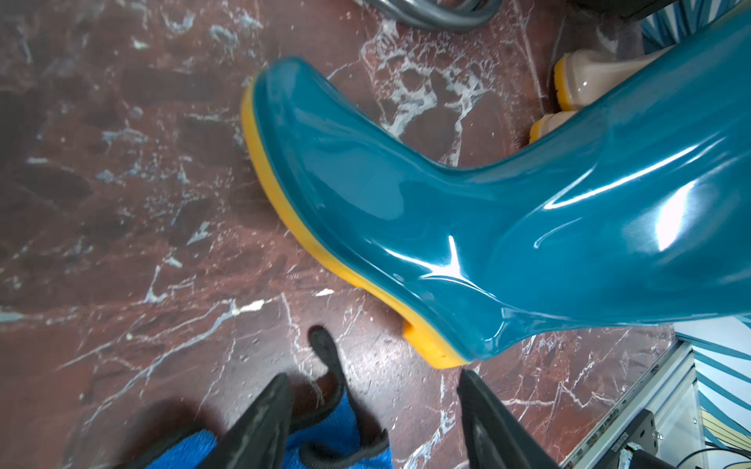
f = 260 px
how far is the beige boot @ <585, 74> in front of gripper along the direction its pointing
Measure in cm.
28.8 cm
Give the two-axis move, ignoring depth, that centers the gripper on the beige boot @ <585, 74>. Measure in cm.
24.6 cm to the right, then 10.6 cm up
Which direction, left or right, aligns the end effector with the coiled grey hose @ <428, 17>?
Right
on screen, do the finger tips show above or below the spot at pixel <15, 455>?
Above
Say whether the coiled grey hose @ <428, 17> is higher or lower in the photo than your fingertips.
Higher
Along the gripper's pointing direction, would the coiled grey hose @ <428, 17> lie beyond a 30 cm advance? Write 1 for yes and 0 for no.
0
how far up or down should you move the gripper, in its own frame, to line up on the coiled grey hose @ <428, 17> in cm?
14.2 cm up
